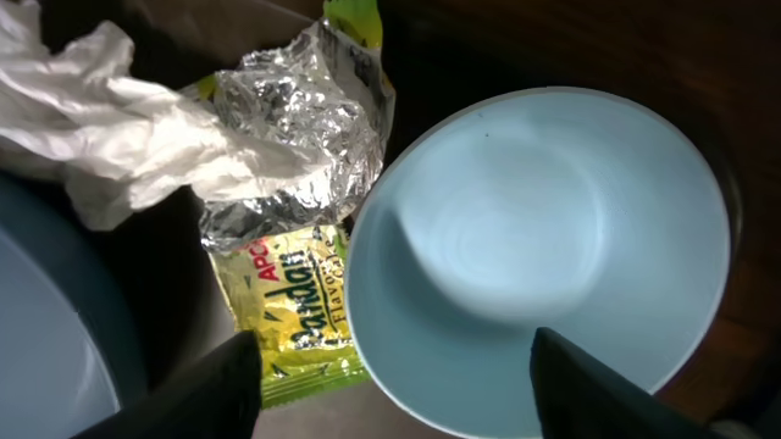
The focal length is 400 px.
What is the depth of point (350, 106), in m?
0.12
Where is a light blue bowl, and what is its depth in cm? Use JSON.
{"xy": [543, 218], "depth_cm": 16.6}
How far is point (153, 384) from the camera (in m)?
0.18
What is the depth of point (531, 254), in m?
0.17
